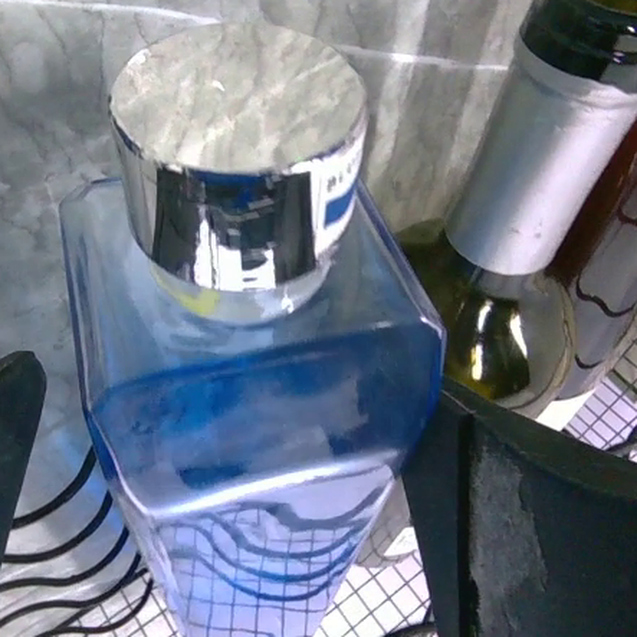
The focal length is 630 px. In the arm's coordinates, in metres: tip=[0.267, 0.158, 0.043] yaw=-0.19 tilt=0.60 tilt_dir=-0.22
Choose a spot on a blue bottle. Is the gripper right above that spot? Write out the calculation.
Blue bottle: pixel (263, 437)
Going straight down, the gripper lands at: (213, 367)
Offset right in the image: about -0.012 m, after correcting for the viewing angle (in raw pixels, the point is right of the landing spot)
Offset up in the image: about 0.036 m, after correcting for the viewing angle (in raw pixels, the point is below the landing spot)
Image right, in the arm's axes = (cos(yaw), sin(yaw)) = (cos(-0.19), sin(-0.19)) = (0.982, -0.189)
Image up, in the arm's axes = (-sin(yaw), cos(yaw)) = (0.189, 0.982)
Move = offset right * image right + offset up * image up = -0.012 * (0.982, -0.189) + 0.036 * (0.189, 0.982) = (-0.005, 0.038) m
Target = tip + move = (0.267, 0.158) + (-0.005, 0.038) = (0.262, 0.196) m
Length of the move = sqrt((-0.005)^2 + 0.038^2) = 0.038 m
Lined up (within 0.02 m)? 0.038 >= 0.02, so no
